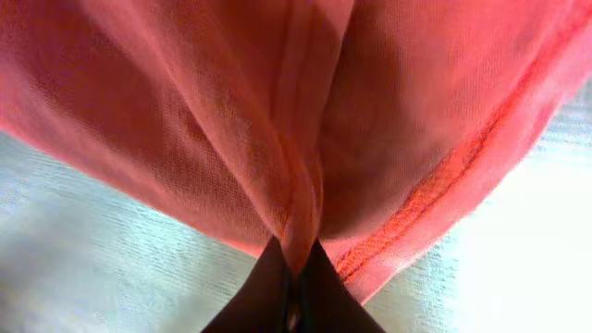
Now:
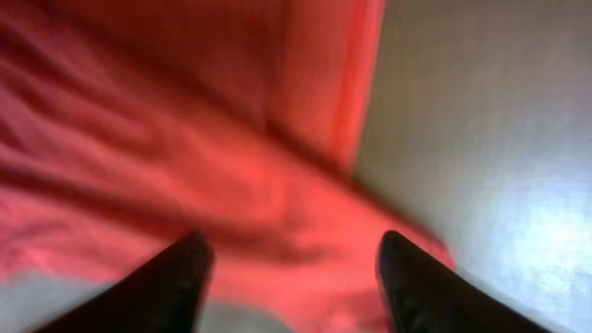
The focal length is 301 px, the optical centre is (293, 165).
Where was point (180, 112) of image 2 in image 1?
out of view
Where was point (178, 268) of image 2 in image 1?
on the gripper
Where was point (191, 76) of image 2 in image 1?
out of view
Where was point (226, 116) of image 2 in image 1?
out of view
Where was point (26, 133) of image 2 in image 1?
out of view
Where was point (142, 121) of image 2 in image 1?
out of view
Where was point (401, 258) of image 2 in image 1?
on the gripper
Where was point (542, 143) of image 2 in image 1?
out of view
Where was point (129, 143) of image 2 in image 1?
out of view
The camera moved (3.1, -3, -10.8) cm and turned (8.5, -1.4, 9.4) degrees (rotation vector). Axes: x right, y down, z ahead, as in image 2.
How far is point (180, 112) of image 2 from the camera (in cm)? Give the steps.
In image 1: out of view, so can't triangulate
Depth by eye ≈ 18.8 cm
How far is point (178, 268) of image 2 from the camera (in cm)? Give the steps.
In image 1: it moves with the camera, so can't triangulate
Depth by eye ≈ 8.2 cm
